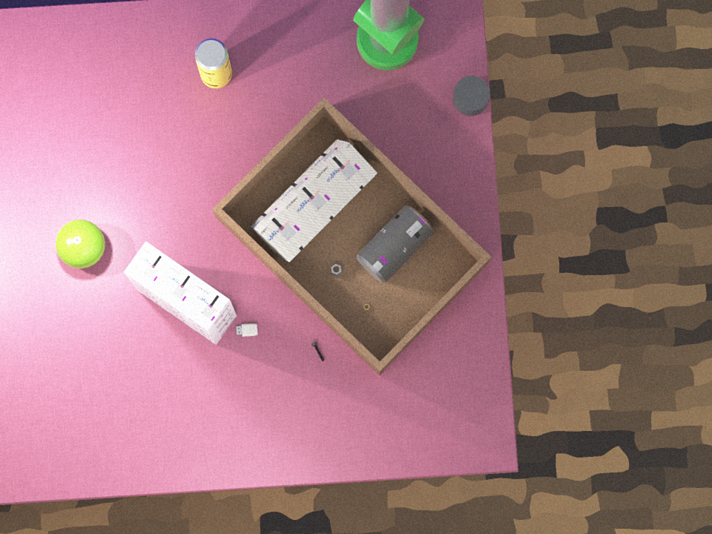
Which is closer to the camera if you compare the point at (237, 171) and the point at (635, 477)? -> The point at (237, 171) is the nearer one.
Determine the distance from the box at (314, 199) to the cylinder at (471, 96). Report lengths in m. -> They're about 0.3m apart.
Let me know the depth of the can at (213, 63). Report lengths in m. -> The can at (213, 63) sits about 3.3m away.
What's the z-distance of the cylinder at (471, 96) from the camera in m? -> About 3.4m.
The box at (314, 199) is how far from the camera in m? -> Somewhere near 3.3m.
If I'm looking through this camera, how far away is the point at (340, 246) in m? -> 3.4m.
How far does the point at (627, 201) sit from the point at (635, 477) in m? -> Around 0.5m, point to point.
